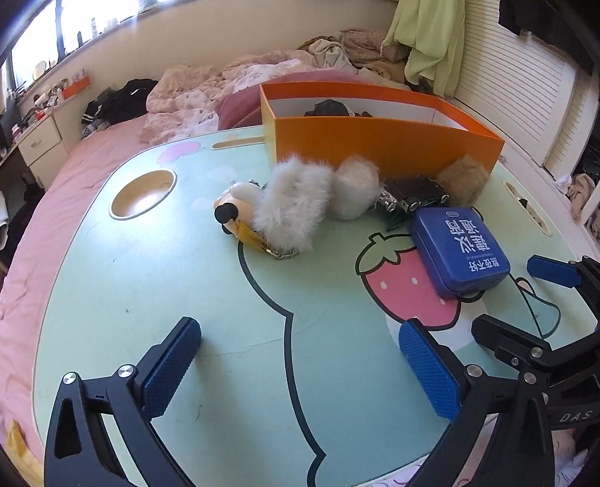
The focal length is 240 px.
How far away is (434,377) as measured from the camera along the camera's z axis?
2.65 inches

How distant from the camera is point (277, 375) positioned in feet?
0.321

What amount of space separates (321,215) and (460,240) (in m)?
0.091

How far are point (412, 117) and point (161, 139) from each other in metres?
0.640

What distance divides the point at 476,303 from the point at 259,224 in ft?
0.476

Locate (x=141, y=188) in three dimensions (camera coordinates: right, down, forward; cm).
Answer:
(-17.4, -6.3, 21.3)

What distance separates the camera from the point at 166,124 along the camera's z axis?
1.946 feet

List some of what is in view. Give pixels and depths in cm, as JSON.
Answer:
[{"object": "blue tin", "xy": [458, 249], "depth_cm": 12.0}, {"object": "red pillow", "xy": [238, 107], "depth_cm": 33.7}, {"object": "orange box", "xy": [377, 138], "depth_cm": 14.3}, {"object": "pale puff", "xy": [353, 188], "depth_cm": 13.8}, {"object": "brown puff", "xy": [463, 180], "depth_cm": 15.7}, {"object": "black toy car", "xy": [415, 194], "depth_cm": 14.9}]

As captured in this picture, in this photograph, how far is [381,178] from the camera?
170mm

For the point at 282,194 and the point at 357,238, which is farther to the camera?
the point at 357,238

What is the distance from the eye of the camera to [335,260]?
0.463ft

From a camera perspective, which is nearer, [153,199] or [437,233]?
[437,233]

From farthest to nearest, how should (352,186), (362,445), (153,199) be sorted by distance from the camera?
(153,199) → (352,186) → (362,445)

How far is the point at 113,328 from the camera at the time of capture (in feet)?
0.347

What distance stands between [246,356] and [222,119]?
1.248ft

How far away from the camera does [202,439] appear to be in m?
0.073

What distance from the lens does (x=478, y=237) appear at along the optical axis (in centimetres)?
12.6

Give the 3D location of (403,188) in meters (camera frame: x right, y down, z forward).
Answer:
(0.073, -0.040, 0.152)
